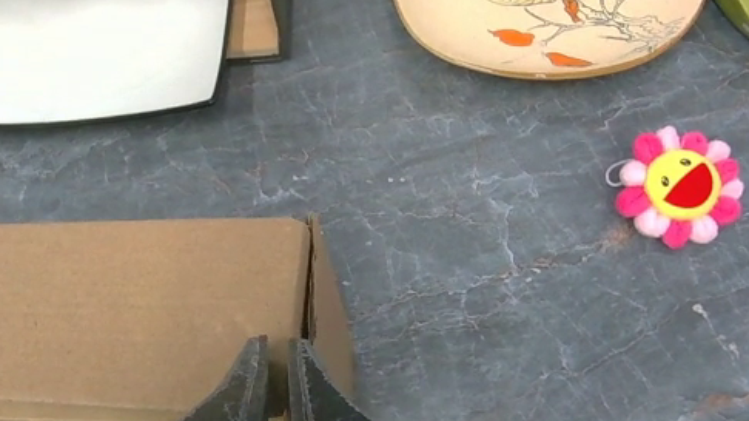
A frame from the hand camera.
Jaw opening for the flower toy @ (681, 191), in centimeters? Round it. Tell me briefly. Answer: For the flower toy @ (681, 191), the width is 7 centimeters.
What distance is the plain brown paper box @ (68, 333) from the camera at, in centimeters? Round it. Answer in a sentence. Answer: The plain brown paper box @ (68, 333) appears at a camera distance of 17 centimeters.
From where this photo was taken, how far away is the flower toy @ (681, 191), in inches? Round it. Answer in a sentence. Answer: The camera is separated from the flower toy @ (681, 191) by 13 inches.
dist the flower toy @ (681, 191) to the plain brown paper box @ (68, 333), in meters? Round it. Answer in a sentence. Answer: Measured in 3D, the distance from the flower toy @ (681, 191) to the plain brown paper box @ (68, 333) is 0.33 meters.
